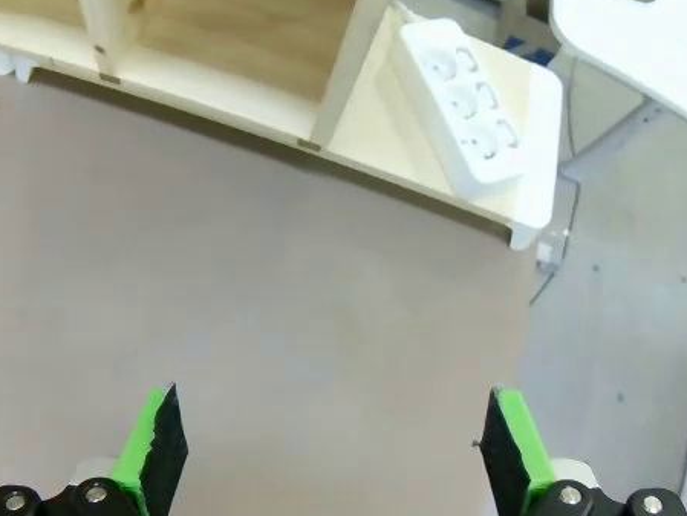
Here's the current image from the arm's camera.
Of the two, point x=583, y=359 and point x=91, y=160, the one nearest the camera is point x=91, y=160.
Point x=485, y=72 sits 503 mm from the camera.
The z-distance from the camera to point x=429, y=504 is 473 mm.
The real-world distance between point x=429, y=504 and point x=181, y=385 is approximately 248 mm.
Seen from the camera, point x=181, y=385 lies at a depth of 455 mm.
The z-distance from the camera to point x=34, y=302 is 443 mm.
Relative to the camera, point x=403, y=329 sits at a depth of 512 mm.
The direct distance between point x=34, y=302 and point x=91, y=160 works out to 147 mm.
